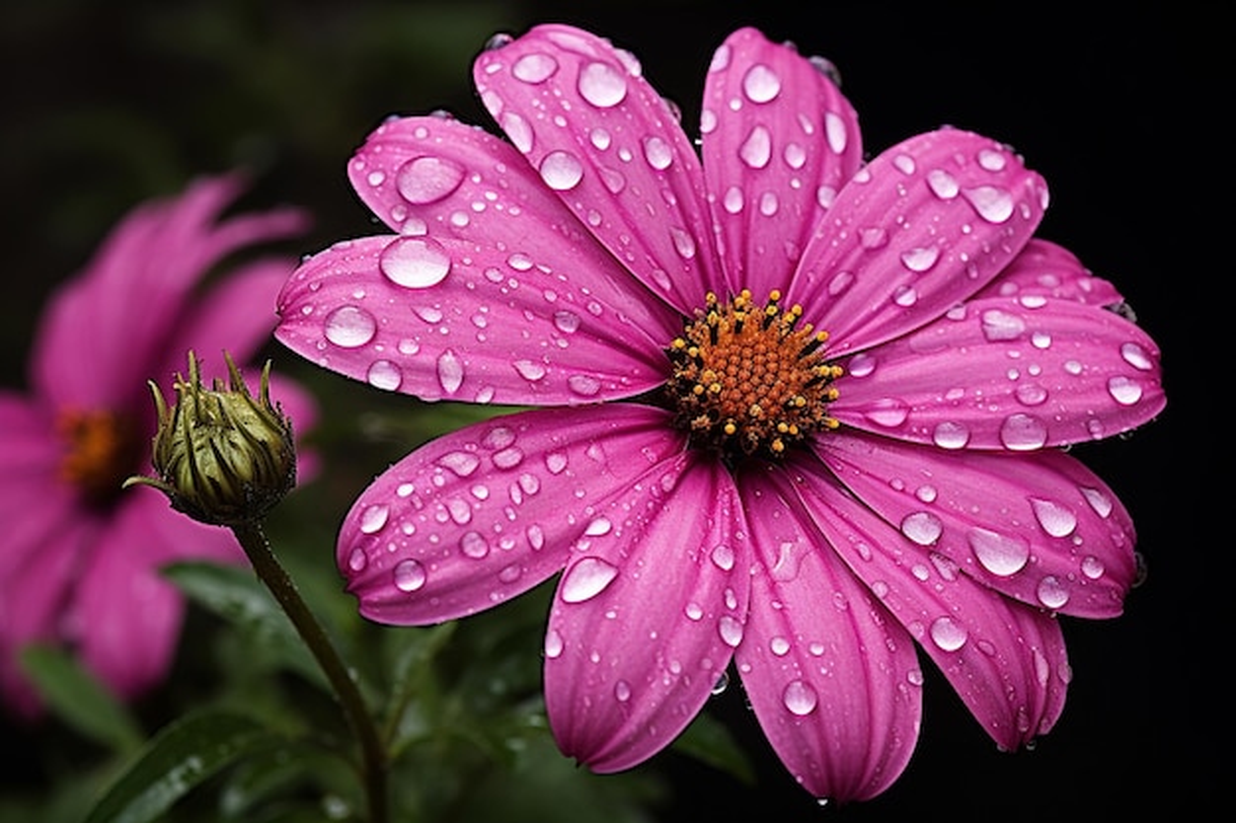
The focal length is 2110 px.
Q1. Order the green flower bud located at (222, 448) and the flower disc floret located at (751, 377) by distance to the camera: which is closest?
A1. the green flower bud

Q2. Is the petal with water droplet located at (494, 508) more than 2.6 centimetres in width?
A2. no

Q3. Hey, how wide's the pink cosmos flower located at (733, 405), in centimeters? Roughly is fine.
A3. 7 centimetres

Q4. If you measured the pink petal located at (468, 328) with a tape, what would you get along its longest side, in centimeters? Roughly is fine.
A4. 3 centimetres

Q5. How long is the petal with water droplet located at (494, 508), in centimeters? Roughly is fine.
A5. 3 centimetres

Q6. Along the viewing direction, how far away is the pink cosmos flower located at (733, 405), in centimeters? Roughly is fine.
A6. 19 centimetres

